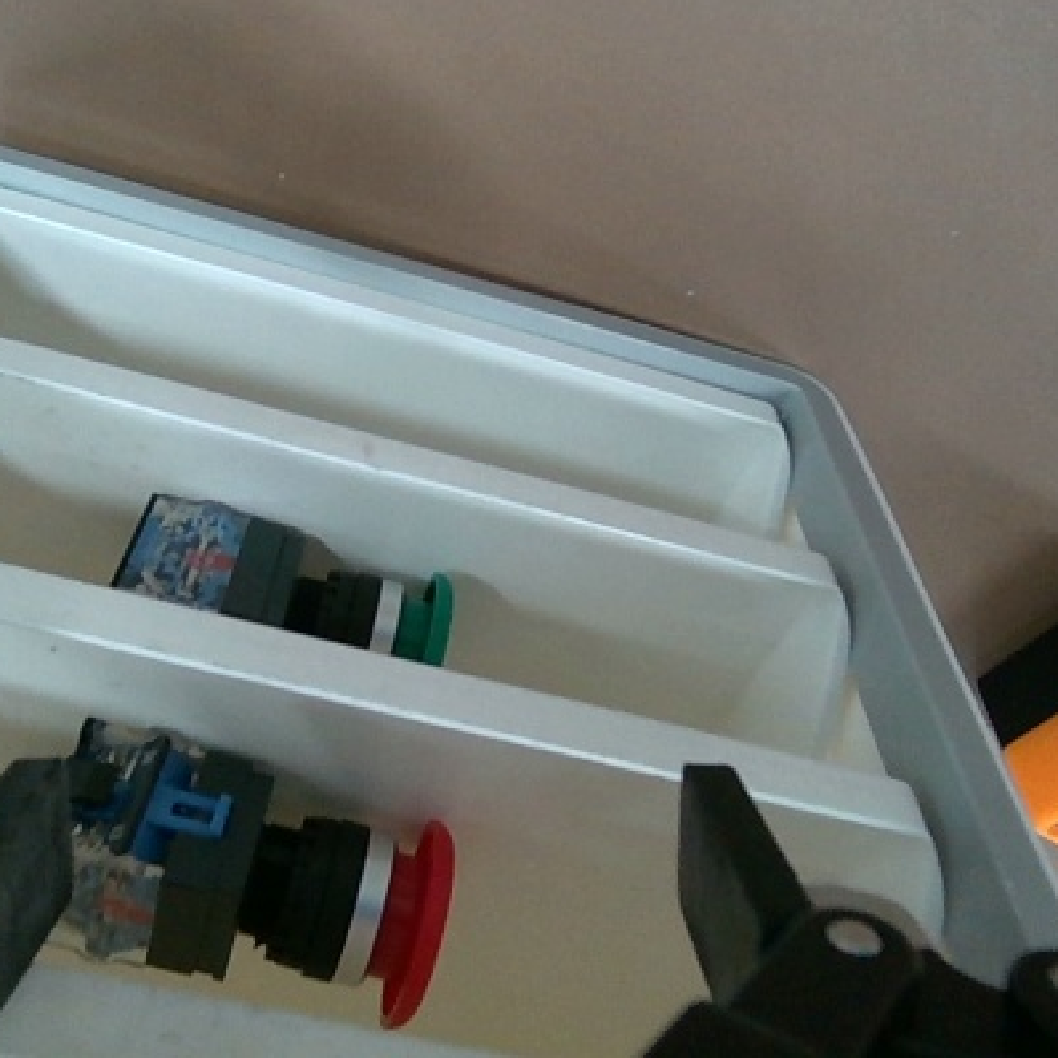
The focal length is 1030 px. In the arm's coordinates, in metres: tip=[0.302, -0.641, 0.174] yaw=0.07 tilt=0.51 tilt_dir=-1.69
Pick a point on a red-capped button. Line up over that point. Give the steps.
Red-capped button: pixel (277, 878)
Where the gripper would land: (398, 694)
Gap right in the picture ≈ -0.023 m
Gap up in the picture ≈ -0.038 m
Picture right, in the arm's axes = (cos(yaw), sin(yaw)) = (cos(0.07), sin(0.07)) = (0.998, 0.070)
Picture up, in the arm's axes = (-sin(yaw), cos(yaw)) = (-0.070, 0.998)
Move = gap right · picture right + gap up · picture up = -0.023 · (0.998, 0.070) + (-0.038) · (-0.070, 0.998) = (-0.020, -0.040) m
Goal = tip + move = (0.302, -0.641) + (-0.020, -0.040) = (0.282, -0.681) m
Distance to move = √((-0.020)² + (-0.040)²) = 0.045 m
Lined up already (within 0.02 m)? 0.045 ≥ 0.02, so no
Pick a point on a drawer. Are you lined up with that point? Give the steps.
Drawer: pixel (384, 551)
Where the gripper would land: (398, 694)
Gap right in the picture ≈ -0.013 m
Gap up in the picture ≈ -0.023 m, ignoring height (the point only appears above the landing spot because of the viewpoint)
Picture right, in the arm's axes = (cos(yaw), sin(yaw)) = (cos(0.07), sin(0.07)) = (0.998, 0.070)
Picture up, in the arm's axes = (-sin(yaw), cos(yaw)) = (-0.070, 0.998)
Move = gap right · picture right + gap up · picture up = -0.013 · (0.998, 0.070) + (-0.023) · (-0.070, 0.998) = (-0.011, -0.024) m
Goal = tip + move = (0.302, -0.641) + (-0.011, -0.024) = (0.291, -0.665) m
Distance to move = √((-0.011)² + (-0.024)²) = 0.026 m
Lined up (within 0.02 m)? 0.026 ≥ 0.02, so no
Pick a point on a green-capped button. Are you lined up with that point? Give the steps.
Green-capped button: pixel (301, 580)
Where the gripper would land: (398, 694)
Gap right in the picture ≈ -0.031 m
Gap up in the picture ≈ -0.024 m, ignoring height (the point only appears above the landing spot because of the viewpoint)
Picture right, in the arm's axes = (cos(yaw), sin(yaw)) = (cos(0.07), sin(0.07)) = (0.998, 0.070)
Picture up, in the arm's axes = (-sin(yaw), cos(yaw)) = (-0.070, 0.998)
Move = gap right · picture right + gap up · picture up = -0.031 · (0.998, 0.070) + (-0.024) · (-0.070, 0.998) = (-0.029, -0.026) m
Goal = tip + move = (0.302, -0.641) + (-0.029, -0.026) = (0.273, -0.667) m
Distance to move = √((-0.029)² + (-0.026)²) = 0.039 m
Lined up (within 0.02 m)? 0.039 ≥ 0.02, so no
